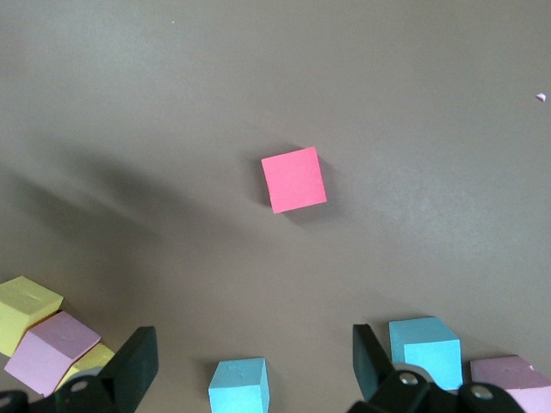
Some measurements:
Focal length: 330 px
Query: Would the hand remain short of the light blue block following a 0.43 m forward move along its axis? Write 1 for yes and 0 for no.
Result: 0
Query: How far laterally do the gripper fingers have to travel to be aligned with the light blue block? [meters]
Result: left 0.032
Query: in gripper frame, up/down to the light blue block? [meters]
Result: down 0.170
